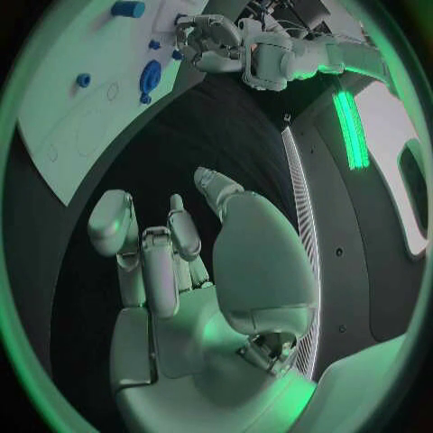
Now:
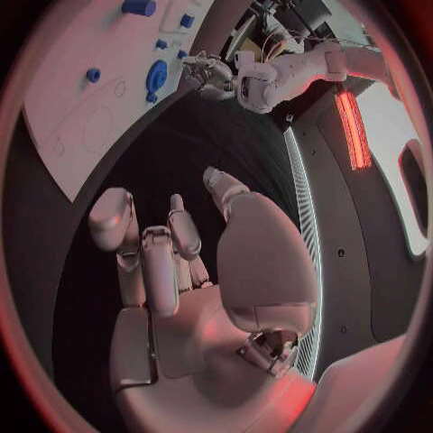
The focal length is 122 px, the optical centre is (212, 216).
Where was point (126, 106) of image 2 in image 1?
[119, 109]
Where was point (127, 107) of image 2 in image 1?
[120, 110]
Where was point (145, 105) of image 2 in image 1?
[139, 106]
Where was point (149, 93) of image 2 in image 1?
[143, 94]
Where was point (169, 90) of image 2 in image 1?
[163, 91]
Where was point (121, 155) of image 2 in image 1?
[115, 157]
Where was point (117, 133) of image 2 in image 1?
[111, 136]
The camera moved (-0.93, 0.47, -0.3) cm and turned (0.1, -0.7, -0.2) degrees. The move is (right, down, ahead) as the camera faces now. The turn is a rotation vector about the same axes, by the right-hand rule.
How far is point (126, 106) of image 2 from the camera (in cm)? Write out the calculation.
Same point in image 1: (119, 109)
Lens distortion: too large to triangulate
Estimated depth ≈ 15.7 cm
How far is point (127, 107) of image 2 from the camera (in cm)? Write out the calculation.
Same point in image 1: (120, 110)
Lens distortion: too large to triangulate
Estimated depth ≈ 16.1 cm
